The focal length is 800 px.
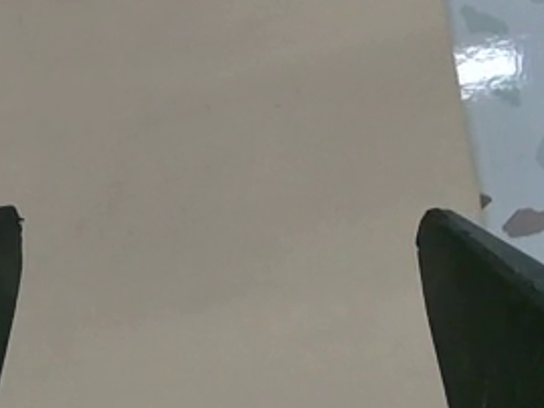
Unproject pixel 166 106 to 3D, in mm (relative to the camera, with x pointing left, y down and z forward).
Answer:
(38, -35, 283)

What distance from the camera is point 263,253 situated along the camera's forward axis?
307 millimetres

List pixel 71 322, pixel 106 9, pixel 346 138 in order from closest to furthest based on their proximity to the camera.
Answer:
1. pixel 106 9
2. pixel 346 138
3. pixel 71 322

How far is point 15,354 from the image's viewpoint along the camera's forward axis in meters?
0.320

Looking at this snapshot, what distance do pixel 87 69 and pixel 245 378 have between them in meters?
0.140

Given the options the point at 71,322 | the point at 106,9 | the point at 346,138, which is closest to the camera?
the point at 106,9

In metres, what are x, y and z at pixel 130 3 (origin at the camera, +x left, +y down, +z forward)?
(0.049, -0.070, 0.269)

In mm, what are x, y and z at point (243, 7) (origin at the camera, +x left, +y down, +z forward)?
(10, -68, 271)

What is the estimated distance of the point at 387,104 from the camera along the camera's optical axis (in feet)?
0.942

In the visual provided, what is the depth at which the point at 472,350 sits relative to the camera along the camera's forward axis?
0.401ft

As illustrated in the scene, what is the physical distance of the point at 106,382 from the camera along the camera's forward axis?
1.073ft

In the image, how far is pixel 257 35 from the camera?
27.5cm

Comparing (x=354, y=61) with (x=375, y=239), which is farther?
(x=375, y=239)

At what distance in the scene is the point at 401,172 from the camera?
0.298 metres

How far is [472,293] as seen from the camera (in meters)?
0.122

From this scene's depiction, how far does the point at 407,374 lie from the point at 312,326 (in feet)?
0.148

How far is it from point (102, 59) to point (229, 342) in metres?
0.123

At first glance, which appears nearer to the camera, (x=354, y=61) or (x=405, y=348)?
(x=354, y=61)

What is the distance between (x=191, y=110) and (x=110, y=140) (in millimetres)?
32

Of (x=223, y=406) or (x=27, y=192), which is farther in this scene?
(x=223, y=406)

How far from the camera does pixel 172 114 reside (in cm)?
28.5

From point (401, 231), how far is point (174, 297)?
91 millimetres

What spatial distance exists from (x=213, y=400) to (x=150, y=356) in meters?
0.033
